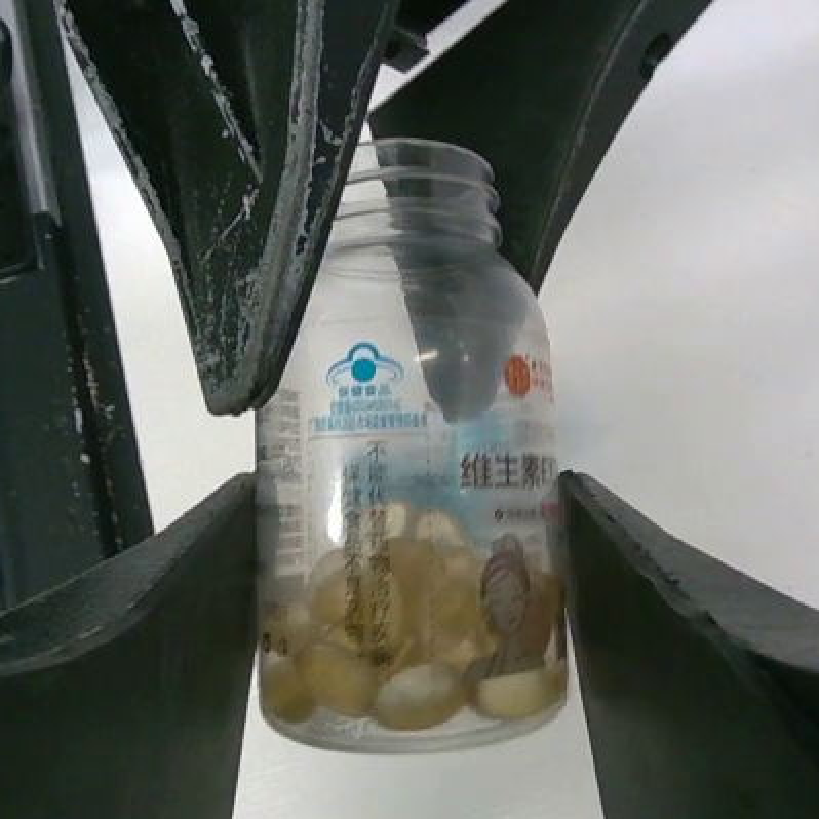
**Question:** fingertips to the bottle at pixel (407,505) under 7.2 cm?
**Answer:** Yes

